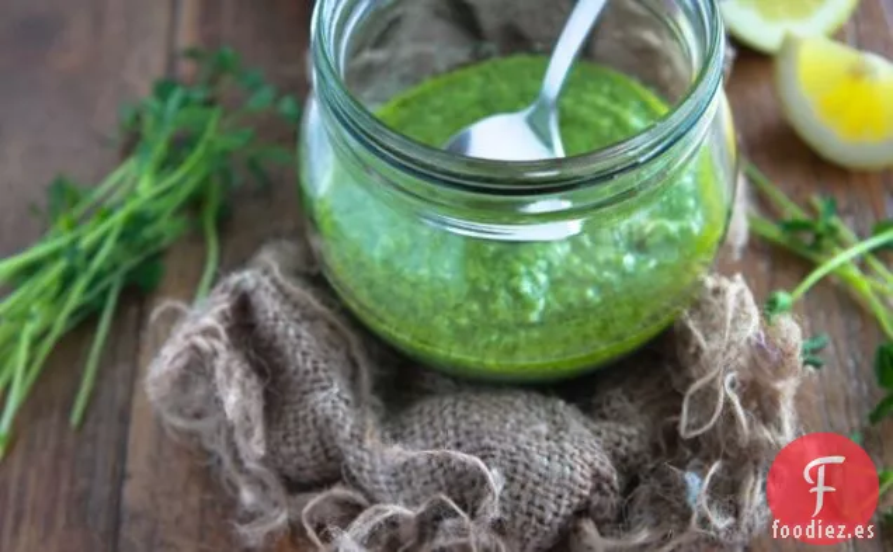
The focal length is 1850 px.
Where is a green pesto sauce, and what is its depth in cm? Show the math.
Pixel: (528, 276)
Edge pixels: (326, 261), (725, 219)
Span in pixels = √((725 − 326)² + (261 − 219)²) = 401 px
Physical span ≈ 8.5 cm
Depth = focal length × physical span ÷ span in pixels = 1850 × 8.5 ÷ 401 = 39.2 cm
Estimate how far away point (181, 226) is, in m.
0.45
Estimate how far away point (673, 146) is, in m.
0.37
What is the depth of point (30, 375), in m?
0.43
